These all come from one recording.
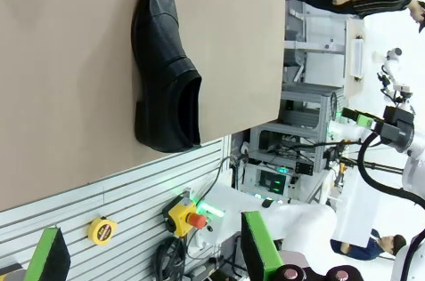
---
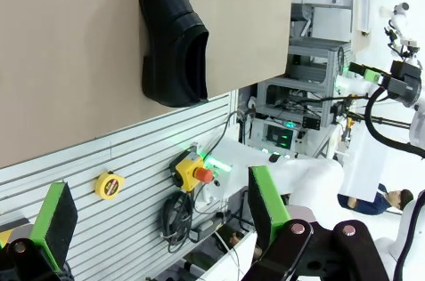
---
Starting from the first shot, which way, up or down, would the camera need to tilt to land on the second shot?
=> Down
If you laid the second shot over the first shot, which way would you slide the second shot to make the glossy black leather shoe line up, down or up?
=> Down
